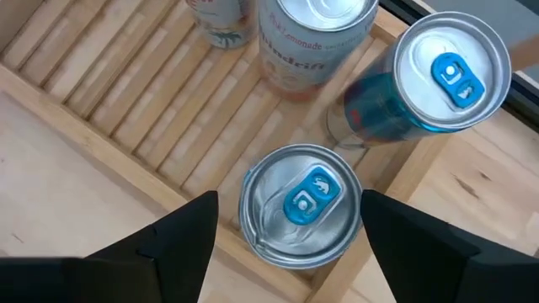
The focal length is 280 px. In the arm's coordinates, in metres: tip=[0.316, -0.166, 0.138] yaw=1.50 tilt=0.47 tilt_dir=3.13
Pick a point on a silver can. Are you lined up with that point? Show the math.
Silver can: pixel (302, 206)
Going straight down, the gripper lands at: (293, 200)
Gap right in the image ≈ 0.003 m
Gap up in the image ≈ -0.003 m
Image right, in the arm's axes = (cos(yaw), sin(yaw)) = (cos(1.50), sin(1.50)) = (0.071, 0.997)
Image up, in the arm's axes = (-sin(yaw), cos(yaw)) = (-0.997, 0.071)
Move = gap right × image right + gap up × image up = 0.003 × (0.071, 0.997) + (-0.003) × (-0.997, 0.071) = (0.003, 0.003) m
Goal = tip + move = (0.316, -0.166) + (0.003, 0.003) = (0.319, -0.163) m
Distance to move = √(0.003² + 0.003²) = 0.004 m
Lined up (within 0.02 m)? 0.004 < 0.02, so yes
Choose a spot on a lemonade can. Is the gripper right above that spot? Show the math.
Lemonade can: pixel (316, 34)
Going straight down, the gripper lands at: (293, 200)
Gap right in the image ≈ 0.013 m
Gap up in the image ≈ 0.079 m
Image right, in the arm's axes = (cos(yaw), sin(yaw)) = (cos(1.50), sin(1.50)) = (0.071, 0.997)
Image up, in the arm's axes = (-sin(yaw), cos(yaw)) = (-0.997, 0.071)
Move = gap right × image right + gap up × image up = 0.013 × (0.071, 0.997) + 0.079 × (-0.997, 0.071) = (-0.078, 0.019) m
Goal = tip + move = (0.316, -0.166) + (-0.078, 0.019) = (0.238, -0.147) m
Distance to move = √((-0.078)² + 0.019²) = 0.080 m
Lined up (within 0.02 m)? 0.080 ≥ 0.02, so no
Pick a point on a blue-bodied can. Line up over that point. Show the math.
Blue-bodied can: pixel (438, 71)
Going straight down, the gripper lands at: (293, 200)
Gap right in the image ≈ 0.064 m
Gap up in the image ≈ 0.055 m
Image right, in the arm's axes = (cos(yaw), sin(yaw)) = (cos(1.50), sin(1.50)) = (0.071, 0.997)
Image up, in the arm's axes = (-sin(yaw), cos(yaw)) = (-0.997, 0.071)
Move = gap right × image right + gap up × image up = 0.064 × (0.071, 0.997) + 0.055 × (-0.997, 0.071) = (-0.050, 0.068) m
Goal = tip + move = (0.316, -0.166) + (-0.050, 0.068) = (0.266, -0.098) m
Distance to move = √((-0.050)² + 0.068²) = 0.084 m
Lined up before moving (within 0.02 m)? 0.084 ≥ 0.02, so no
